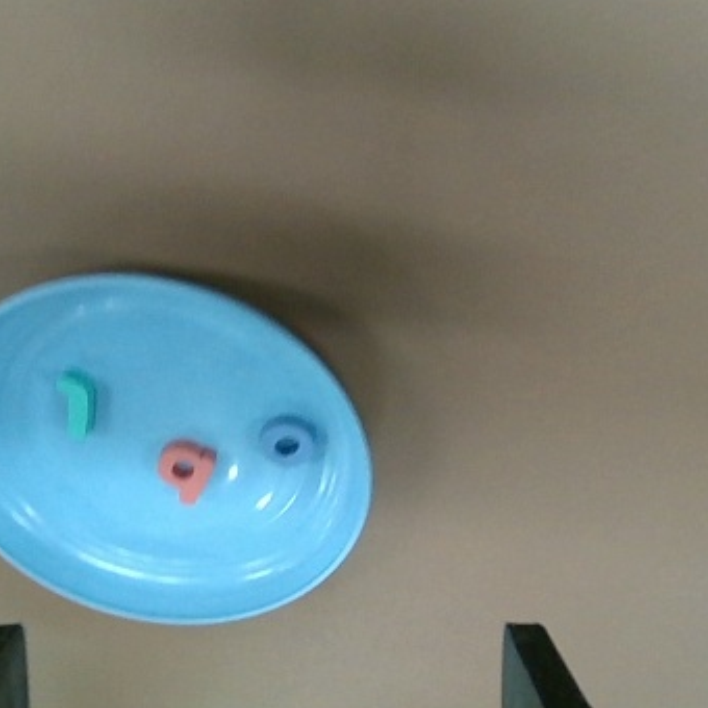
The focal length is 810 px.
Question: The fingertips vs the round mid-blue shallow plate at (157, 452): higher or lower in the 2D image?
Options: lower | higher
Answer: lower

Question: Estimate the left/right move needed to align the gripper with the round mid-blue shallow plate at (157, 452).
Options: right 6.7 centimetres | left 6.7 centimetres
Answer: left 6.7 centimetres

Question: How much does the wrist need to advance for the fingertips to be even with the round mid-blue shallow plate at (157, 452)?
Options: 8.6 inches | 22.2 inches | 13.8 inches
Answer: 8.6 inches

